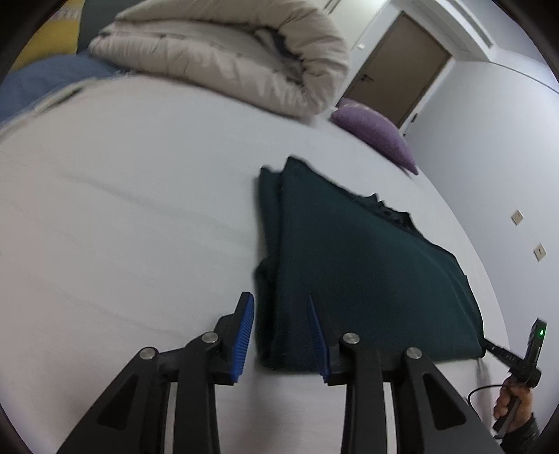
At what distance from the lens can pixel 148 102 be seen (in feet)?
0.90

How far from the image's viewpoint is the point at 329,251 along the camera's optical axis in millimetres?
193

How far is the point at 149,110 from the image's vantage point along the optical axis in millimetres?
260

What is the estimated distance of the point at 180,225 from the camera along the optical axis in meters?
0.17

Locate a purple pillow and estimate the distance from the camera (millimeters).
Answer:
(374, 133), 640 millimeters

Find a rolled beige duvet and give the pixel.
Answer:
(227,52)

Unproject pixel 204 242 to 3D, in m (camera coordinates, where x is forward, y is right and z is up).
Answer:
(0.166, -0.063, -0.003)

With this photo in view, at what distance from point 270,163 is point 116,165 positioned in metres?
0.20

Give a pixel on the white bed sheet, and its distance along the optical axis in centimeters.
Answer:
[122,244], 13.0 centimeters

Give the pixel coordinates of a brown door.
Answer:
(395,70)

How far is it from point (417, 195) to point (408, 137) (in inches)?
85.07

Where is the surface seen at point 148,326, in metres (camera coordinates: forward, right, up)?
(0.108, -0.084, -0.056)

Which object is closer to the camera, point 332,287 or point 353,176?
point 332,287

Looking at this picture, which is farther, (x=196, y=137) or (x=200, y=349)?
(x=196, y=137)

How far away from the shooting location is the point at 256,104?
0.43 m

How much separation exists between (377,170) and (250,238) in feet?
1.60

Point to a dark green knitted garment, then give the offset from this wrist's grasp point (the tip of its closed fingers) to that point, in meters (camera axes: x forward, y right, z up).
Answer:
(367, 262), offset (0.073, 0.090, 0.010)

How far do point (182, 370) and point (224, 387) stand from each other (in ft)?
0.23

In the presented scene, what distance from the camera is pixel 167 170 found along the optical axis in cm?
19.7

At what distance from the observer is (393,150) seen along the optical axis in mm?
655

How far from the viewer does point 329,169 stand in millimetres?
366

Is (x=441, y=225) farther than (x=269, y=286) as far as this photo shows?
Yes
